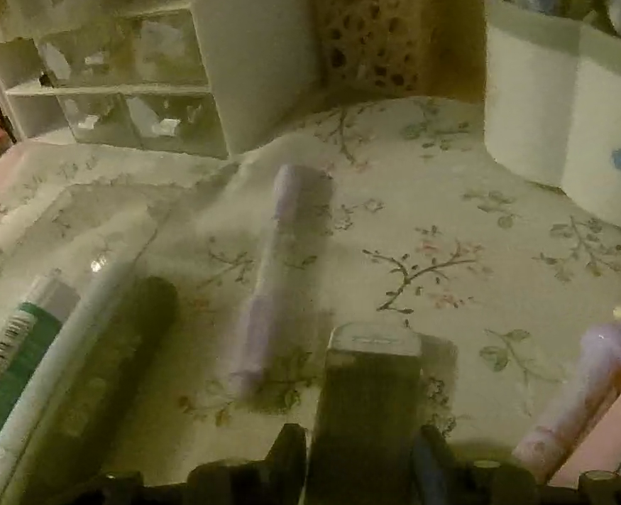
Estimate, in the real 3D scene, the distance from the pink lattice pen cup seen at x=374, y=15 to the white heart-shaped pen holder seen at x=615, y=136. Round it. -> 16 centimetres
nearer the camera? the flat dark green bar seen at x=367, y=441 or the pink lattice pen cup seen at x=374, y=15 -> the flat dark green bar
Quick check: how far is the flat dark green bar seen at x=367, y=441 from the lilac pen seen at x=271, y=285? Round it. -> 9 centimetres
